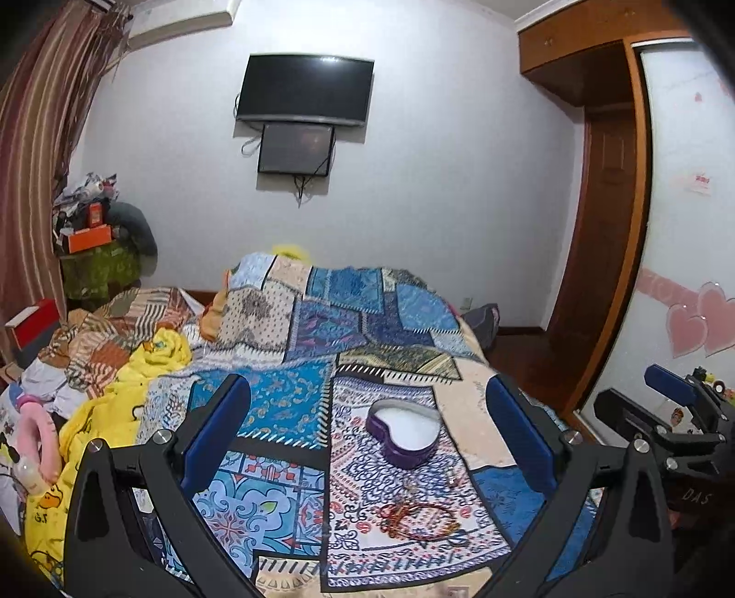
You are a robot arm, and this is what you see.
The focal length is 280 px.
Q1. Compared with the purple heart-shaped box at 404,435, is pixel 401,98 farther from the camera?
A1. Yes.

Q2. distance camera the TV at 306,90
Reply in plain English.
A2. As far as I can tell, the TV at 306,90 is 121.2 cm from the camera.

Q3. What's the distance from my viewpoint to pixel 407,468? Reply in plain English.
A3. The photo places pixel 407,468 at a depth of 28.9 cm.

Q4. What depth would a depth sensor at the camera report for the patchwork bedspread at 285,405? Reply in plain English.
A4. From where the picture was taken, the patchwork bedspread at 285,405 is about 38.0 cm away.

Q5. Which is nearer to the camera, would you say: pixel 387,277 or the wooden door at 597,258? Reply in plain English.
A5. Pixel 387,277 and the wooden door at 597,258 differ in depth, and the closer of them is pixel 387,277.

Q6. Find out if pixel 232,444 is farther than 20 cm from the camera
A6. Yes.

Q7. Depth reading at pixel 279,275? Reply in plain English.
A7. The distance from the camera to pixel 279,275 is 86.1 cm.

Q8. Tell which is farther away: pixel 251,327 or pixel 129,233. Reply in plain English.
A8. Of pixel 251,327 and pixel 129,233, the camera is farther from pixel 129,233.

